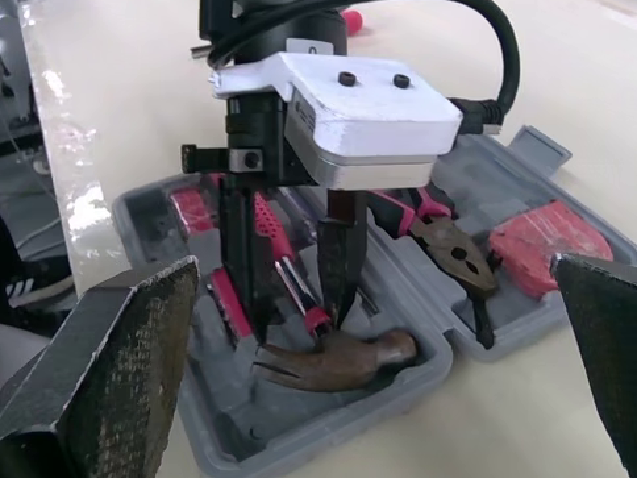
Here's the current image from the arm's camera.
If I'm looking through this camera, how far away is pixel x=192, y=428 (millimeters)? 215 mm from the camera.
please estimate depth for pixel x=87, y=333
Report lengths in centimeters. Estimated at 6.6 cm.
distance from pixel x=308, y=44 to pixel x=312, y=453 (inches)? About 6.5 in.
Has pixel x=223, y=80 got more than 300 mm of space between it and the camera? no
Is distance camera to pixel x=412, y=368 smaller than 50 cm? yes
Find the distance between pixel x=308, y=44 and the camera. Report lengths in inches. 7.7 in or so.
